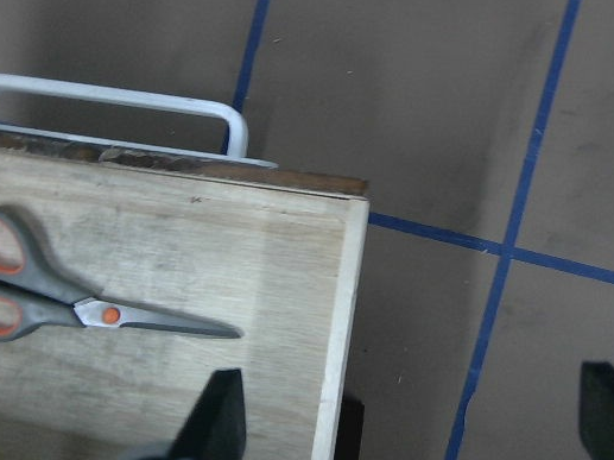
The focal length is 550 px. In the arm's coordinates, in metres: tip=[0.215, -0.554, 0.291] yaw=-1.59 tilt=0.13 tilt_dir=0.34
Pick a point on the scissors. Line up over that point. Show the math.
Scissors: pixel (27, 296)
Spot straight below the gripper: (401, 251)
Offset right in the picture: about -0.234 m
Offset up in the picture: about -0.009 m
Picture right, in the arm's axes = (cos(yaw), sin(yaw)) = (cos(-1.59), sin(-1.59)) = (-0.019, -1.000)
Picture up, in the arm's axes = (-sin(yaw), cos(yaw)) = (1.000, -0.019)
Move = offset right * picture right + offset up * picture up = -0.234 * (-0.019, -1.000) + (-0.009) * (1.000, -0.019) = (-0.005, 0.234) m
New position = tip + move = (0.215, -0.554) + (-0.005, 0.234) = (0.210, -0.320) m
Distance to move = sqrt((-0.005)^2 + 0.234^2) = 0.234 m
Lined up to begin with (within 0.02 m)? 0.234 >= 0.02, so no
